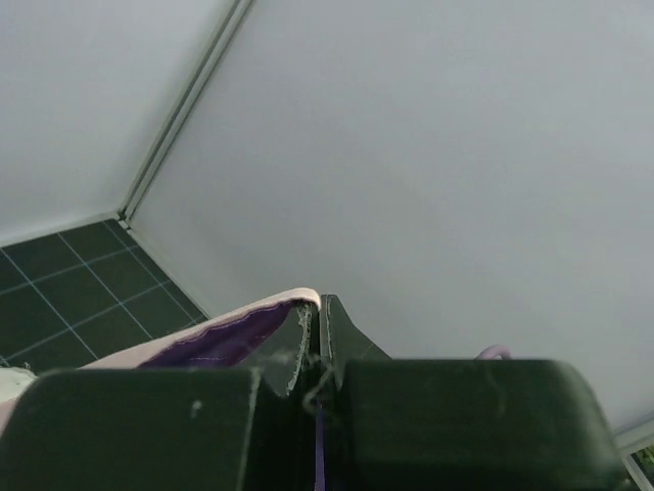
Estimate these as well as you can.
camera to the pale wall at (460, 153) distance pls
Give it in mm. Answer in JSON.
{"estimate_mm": 659}
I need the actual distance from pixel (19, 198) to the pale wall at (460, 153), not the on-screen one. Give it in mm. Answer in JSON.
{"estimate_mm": 750}
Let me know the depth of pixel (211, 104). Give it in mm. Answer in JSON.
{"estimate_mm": 793}
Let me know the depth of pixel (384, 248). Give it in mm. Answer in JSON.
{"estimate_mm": 755}
